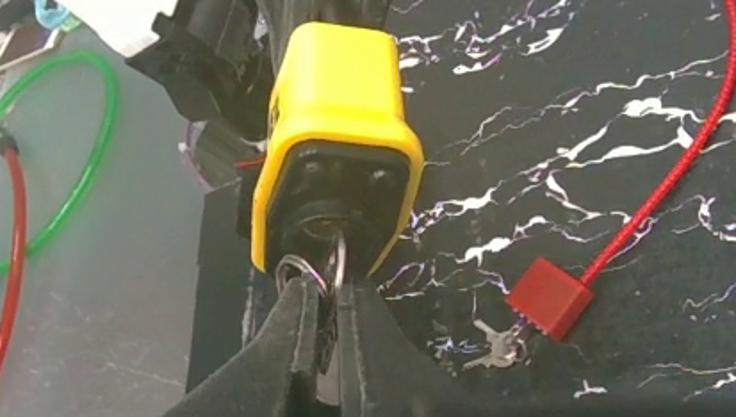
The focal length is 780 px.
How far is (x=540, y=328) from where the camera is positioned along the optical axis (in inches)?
16.08

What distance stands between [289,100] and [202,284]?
1.514ft

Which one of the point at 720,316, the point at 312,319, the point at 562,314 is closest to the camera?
the point at 312,319

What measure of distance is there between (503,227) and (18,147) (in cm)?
64.3

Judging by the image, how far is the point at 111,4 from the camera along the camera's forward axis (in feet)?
1.542

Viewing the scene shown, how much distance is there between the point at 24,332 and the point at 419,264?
0.422 m

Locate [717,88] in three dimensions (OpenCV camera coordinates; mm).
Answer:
(184, -64, 413)

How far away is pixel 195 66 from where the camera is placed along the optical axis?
1.631ft

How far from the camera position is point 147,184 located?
69.0 centimetres

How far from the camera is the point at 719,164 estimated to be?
395 millimetres

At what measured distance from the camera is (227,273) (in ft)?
1.879

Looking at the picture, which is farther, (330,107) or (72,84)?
(72,84)

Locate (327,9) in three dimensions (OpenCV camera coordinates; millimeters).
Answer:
(-10, -46, 176)

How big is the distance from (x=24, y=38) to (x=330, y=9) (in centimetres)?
95.3

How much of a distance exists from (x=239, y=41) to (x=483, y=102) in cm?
16.7

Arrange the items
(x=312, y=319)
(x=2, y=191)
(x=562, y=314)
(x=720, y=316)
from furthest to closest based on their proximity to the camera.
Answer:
1. (x=2, y=191)
2. (x=562, y=314)
3. (x=720, y=316)
4. (x=312, y=319)

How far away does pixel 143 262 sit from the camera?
2.103ft

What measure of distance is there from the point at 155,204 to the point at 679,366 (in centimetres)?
45.6

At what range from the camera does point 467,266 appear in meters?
0.456

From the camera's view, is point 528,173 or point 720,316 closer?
point 720,316

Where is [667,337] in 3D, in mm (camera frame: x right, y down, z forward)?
(142, 62, 374)

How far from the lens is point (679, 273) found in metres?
0.383

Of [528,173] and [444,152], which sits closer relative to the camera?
[528,173]
